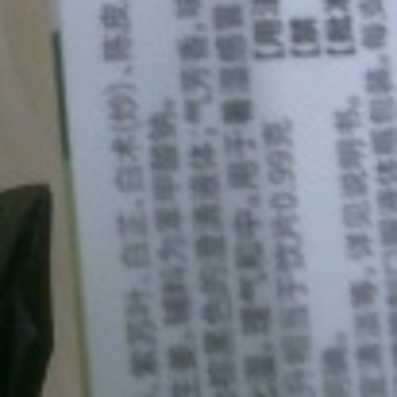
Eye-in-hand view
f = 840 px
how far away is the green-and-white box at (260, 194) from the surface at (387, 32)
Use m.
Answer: 0.012 metres
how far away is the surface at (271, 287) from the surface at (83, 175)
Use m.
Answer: 0.013 metres
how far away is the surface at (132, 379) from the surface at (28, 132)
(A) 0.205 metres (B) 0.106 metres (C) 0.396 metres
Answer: (B) 0.106 metres
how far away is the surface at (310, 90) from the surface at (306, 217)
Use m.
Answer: 0.007 metres
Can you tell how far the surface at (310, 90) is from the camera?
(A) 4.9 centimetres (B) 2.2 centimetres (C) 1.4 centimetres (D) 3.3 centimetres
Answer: (A) 4.9 centimetres
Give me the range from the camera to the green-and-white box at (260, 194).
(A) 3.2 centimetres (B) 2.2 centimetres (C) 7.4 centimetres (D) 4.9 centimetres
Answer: (D) 4.9 centimetres
